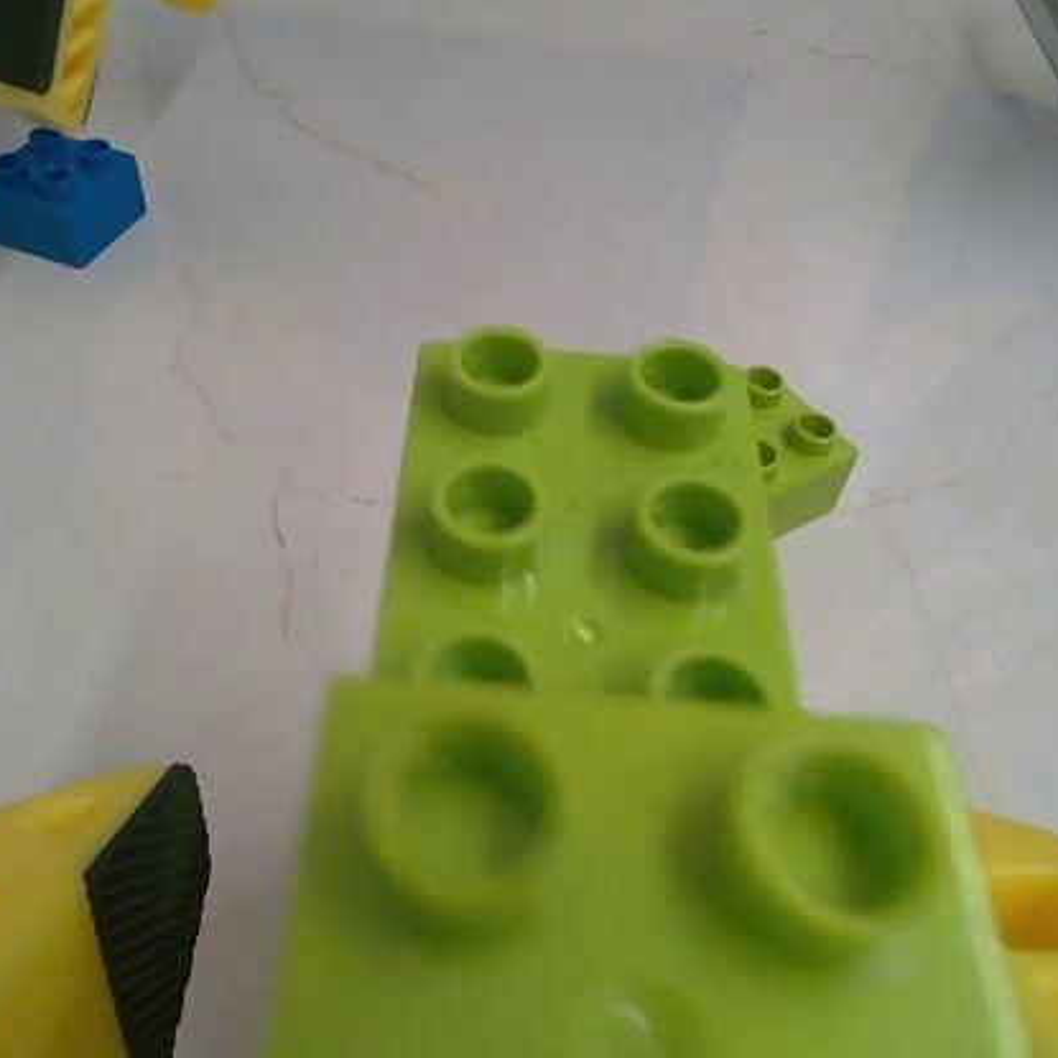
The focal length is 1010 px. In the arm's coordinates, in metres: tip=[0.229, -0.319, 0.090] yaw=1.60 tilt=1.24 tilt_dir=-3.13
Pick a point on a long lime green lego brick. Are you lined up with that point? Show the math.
Long lime green lego brick: pixel (582, 541)
Spot straight below the gripper: (479, 817)
Offset right in the image ≈ 0.006 m
Offset up in the image ≈ 0.006 m
Image right, in the arm's axes = (cos(yaw), sin(yaw)) = (cos(1.60), sin(1.60)) = (-0.029, 1.000)
Image up, in the arm's axes = (-sin(yaw), cos(yaw)) = (-1.000, -0.029)
Move = offset right · image right + offset up · image up = 0.006 · (-0.029, 1.000) + 0.006 · (-1.000, -0.029) = (-0.006, 0.006) m
Goal = tip + move = (0.229, -0.319) + (-0.006, 0.006) = (0.223, -0.313) m
Distance to move = √((-0.006)² + 0.006²) = 0.008 m
Lined up (within 0.02 m)? 0.008 < 0.02, so yes
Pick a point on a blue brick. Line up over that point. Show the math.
Blue brick: pixel (57, 197)
Spot straight below the gripper: (479, 817)
Offset right in the image ≈ -0.106 m
Offset up in the image ≈ 0.190 m
Image right, in the arm's axes = (cos(yaw), sin(yaw)) = (cos(1.60), sin(1.60)) = (-0.029, 1.000)
Image up, in the arm's axes = (-sin(yaw), cos(yaw)) = (-1.000, -0.029)
Move = offset right · image right + offset up · image up = -0.106 · (-0.029, 1.000) + 0.190 · (-1.000, -0.029) = (-0.187, -0.112) m
Goal = tip + move = (0.229, -0.319) + (-0.187, -0.112) = (0.042, -0.431) m
Distance to move = √((-0.187)² + (-0.112)²) = 0.218 m
Lined up before the move (within 0.02 m)? 0.218 ≥ 0.02, so no
